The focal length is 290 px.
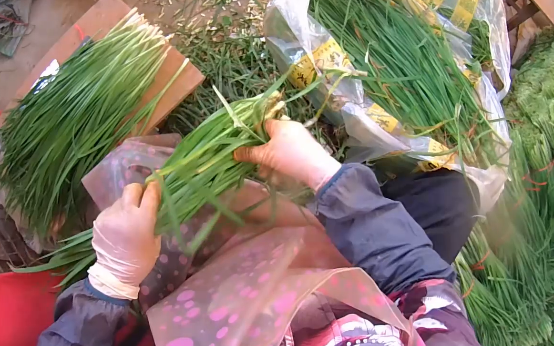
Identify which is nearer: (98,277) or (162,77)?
(98,277)

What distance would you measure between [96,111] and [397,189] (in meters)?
0.547

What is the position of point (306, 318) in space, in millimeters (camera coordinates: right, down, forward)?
(28, 123, 227)

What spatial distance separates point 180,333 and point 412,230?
0.879 feet

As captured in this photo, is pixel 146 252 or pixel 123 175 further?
pixel 123 175

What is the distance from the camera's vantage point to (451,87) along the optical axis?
0.495 meters

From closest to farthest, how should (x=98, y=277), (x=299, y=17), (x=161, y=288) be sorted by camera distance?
(x=98, y=277), (x=161, y=288), (x=299, y=17)

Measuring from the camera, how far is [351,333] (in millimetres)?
193

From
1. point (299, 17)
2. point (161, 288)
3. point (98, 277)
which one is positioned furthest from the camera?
point (299, 17)

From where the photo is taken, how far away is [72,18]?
774mm

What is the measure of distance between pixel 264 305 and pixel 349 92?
375 mm

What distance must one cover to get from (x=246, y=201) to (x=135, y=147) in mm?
190

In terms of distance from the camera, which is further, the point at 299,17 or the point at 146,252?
the point at 299,17

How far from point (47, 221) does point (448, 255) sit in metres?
0.764

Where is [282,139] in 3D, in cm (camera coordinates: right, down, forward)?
(0.7, -4.1, 35.4)

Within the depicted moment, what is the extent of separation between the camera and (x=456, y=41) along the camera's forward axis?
545mm

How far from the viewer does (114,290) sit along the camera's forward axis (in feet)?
0.838

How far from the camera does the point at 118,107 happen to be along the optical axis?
0.457m

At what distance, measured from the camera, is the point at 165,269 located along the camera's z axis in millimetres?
373

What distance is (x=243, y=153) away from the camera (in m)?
0.369

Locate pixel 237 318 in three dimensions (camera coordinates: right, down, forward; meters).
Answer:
(-0.029, 0.119, 0.217)

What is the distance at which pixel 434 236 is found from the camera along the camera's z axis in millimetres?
400

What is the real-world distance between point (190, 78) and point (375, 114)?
1.136ft
